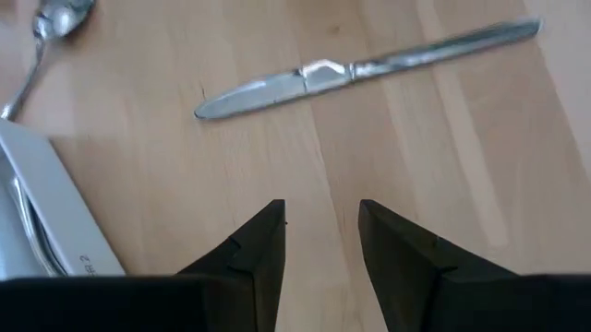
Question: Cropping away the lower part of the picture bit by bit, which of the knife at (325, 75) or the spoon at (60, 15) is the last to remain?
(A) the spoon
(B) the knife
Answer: (A) the spoon

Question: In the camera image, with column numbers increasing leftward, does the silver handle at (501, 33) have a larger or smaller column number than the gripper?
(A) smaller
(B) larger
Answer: (A) smaller

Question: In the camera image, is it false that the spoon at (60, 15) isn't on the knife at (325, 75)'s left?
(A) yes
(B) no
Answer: (A) yes

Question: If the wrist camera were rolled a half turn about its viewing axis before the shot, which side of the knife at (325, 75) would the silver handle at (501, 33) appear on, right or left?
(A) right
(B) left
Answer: (B) left

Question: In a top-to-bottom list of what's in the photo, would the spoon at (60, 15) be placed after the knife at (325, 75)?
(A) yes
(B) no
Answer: (B) no

